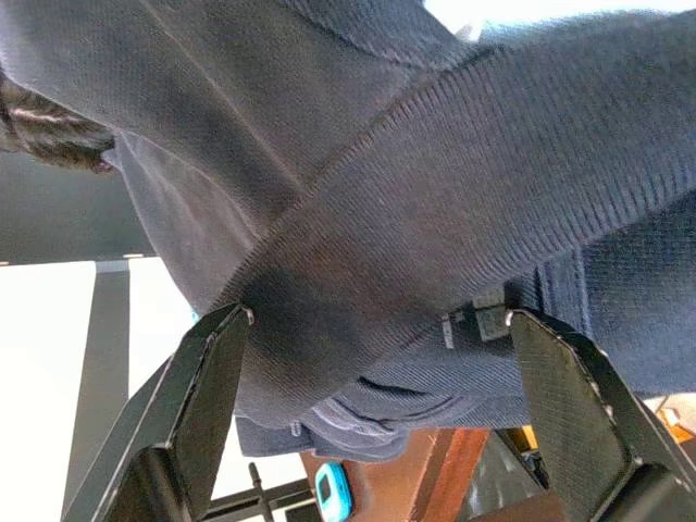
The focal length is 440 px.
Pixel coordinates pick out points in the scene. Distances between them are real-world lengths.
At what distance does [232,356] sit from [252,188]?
5.0cm

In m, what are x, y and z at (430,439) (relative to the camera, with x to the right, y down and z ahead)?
(0.058, 0.130, 0.312)

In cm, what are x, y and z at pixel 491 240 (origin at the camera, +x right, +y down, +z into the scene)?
(2.9, -0.3, 9.0)

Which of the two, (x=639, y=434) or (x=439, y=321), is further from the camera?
(x=439, y=321)

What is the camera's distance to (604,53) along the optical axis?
71 millimetres

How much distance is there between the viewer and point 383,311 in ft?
0.359

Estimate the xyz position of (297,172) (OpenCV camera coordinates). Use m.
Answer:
(-0.012, -0.020, 0.109)

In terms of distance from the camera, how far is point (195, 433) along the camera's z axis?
73mm

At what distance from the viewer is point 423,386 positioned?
135 millimetres

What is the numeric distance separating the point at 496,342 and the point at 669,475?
50mm

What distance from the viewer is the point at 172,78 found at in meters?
0.115

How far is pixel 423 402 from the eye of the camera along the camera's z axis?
141 mm

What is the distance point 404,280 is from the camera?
0.341ft

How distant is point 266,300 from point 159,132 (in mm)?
57

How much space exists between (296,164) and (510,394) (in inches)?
3.30

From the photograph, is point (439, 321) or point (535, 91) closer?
point (535, 91)

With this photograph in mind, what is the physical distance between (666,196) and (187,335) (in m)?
0.091

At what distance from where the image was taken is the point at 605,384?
2.92 inches

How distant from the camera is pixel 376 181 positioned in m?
0.091

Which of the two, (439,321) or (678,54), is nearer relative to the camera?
(678,54)

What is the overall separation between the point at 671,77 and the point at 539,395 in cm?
6.3
